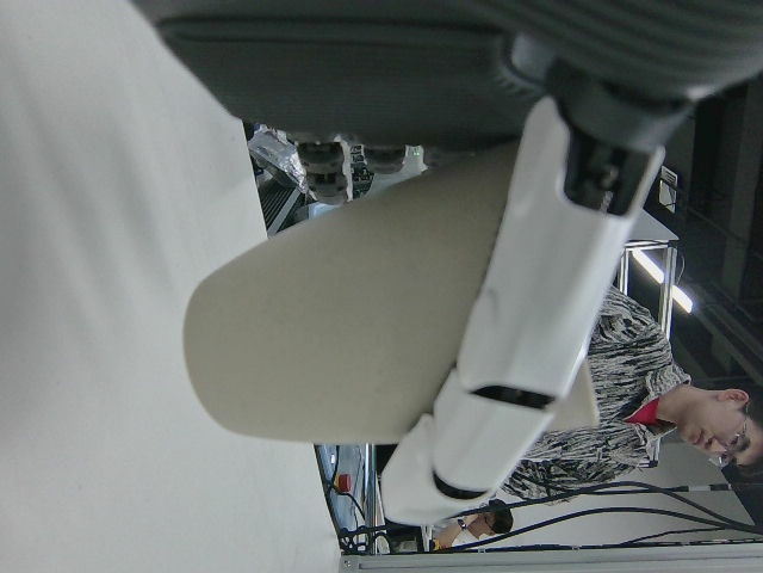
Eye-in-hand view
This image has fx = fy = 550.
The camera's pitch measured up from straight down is 82 deg.
